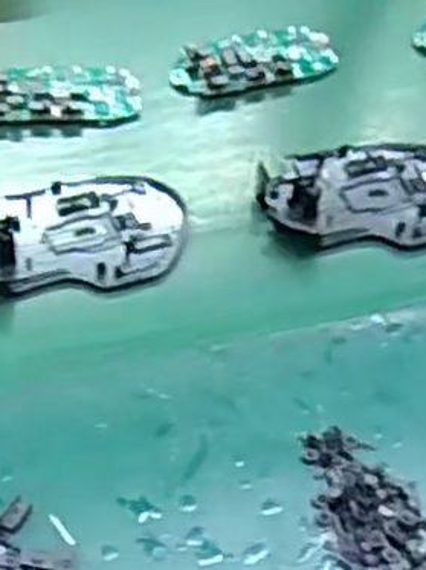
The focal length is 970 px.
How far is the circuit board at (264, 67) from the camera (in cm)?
57.4
